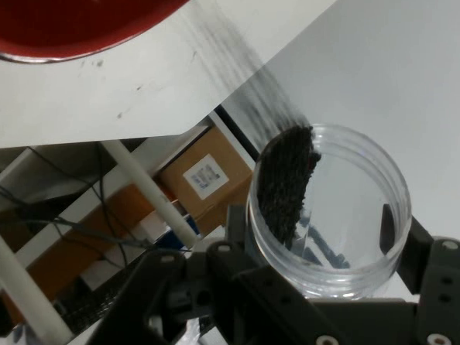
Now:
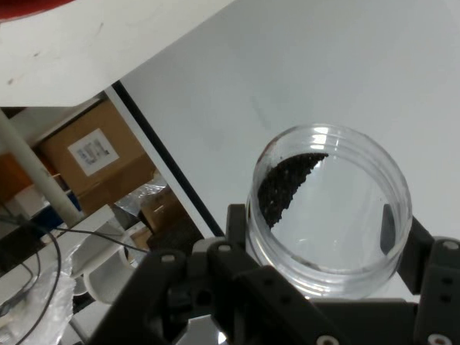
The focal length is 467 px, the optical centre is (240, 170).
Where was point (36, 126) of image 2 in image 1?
[153, 157]
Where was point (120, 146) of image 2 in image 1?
[229, 169]
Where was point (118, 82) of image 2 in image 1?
[221, 107]
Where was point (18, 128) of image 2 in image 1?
[139, 160]
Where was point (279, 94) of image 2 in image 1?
[384, 101]
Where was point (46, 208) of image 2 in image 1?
[168, 232]
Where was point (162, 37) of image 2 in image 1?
[255, 58]
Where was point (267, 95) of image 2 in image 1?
[371, 103]
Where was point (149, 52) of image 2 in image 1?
[244, 74]
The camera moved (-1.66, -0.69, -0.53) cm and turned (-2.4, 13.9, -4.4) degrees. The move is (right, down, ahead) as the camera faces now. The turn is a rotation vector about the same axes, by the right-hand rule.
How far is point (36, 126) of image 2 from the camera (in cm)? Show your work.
Match in image 1: (153, 157)
Lens distortion: small
With the camera's turn undone = (153, 157) rotated by (2.4, -13.9, 4.4) degrees = (30, 124)
Disparity in x = 30 − 36 = -6 px, too small to triangulate
Depth by eye ≈ 110.5 cm
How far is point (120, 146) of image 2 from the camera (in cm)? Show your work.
Match in image 1: (229, 169)
Lens distortion: small
With the camera's turn undone = (229, 169) rotated by (2.4, -13.9, 4.4) degrees = (114, 144)
Disparity in x = 114 − 120 = -6 px, too small to triangulate
Depth by eye ≈ 125.1 cm
